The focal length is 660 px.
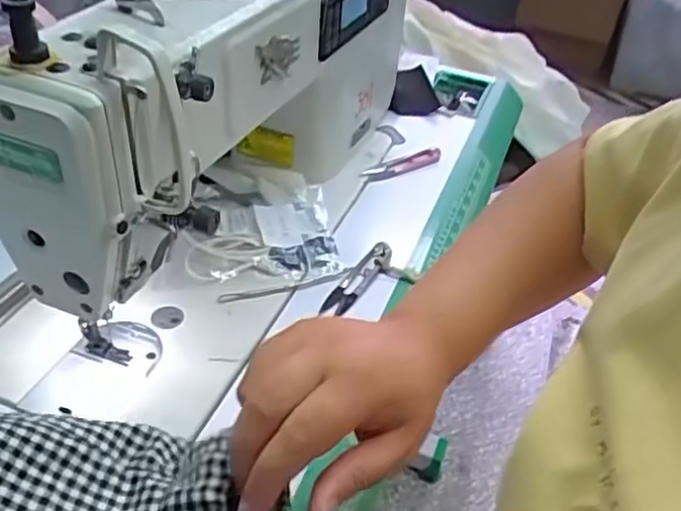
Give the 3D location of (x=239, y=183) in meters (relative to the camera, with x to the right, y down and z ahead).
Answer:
(-0.099, -0.071, 0.649)

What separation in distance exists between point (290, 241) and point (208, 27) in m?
0.221

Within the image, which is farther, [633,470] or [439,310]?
[439,310]

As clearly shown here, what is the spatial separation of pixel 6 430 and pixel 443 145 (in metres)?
0.555

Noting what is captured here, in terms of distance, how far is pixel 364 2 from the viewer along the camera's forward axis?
1.997 feet

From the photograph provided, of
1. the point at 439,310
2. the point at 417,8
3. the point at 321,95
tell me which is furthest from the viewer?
the point at 417,8

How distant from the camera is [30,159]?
344 mm

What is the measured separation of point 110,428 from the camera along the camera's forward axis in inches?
13.49

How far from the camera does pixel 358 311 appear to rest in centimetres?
54.4

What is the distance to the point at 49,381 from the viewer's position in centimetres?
45.7

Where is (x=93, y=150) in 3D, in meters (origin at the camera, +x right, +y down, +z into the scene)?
(-0.121, -0.051, 0.324)

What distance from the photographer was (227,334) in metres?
0.506

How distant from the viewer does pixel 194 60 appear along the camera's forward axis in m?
0.385

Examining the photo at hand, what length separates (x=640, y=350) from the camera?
0.265 metres

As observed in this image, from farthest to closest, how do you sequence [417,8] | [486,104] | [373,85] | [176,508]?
[417,8] → [486,104] → [373,85] → [176,508]

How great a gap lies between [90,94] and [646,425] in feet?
0.933

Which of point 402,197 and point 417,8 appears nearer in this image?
point 402,197

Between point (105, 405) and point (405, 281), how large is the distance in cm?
25.9

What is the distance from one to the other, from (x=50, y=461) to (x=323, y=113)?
408 mm

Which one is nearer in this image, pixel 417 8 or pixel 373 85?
pixel 373 85

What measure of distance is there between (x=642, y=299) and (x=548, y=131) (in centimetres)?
106.2

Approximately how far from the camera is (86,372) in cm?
46.6

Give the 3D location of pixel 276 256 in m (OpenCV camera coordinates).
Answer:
(-0.055, 0.000, 0.564)
